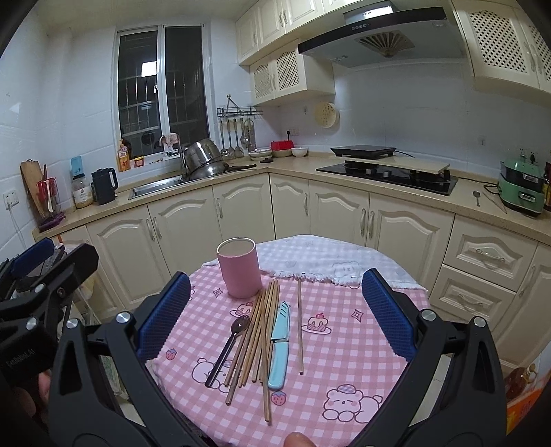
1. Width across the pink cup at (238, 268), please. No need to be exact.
Roughly 8 centimetres.
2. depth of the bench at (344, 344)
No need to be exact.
Roughly 29 centimetres.
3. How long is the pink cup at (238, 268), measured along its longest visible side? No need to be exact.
Roughly 14 centimetres.
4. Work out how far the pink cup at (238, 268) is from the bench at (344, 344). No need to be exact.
Roughly 24 centimetres.
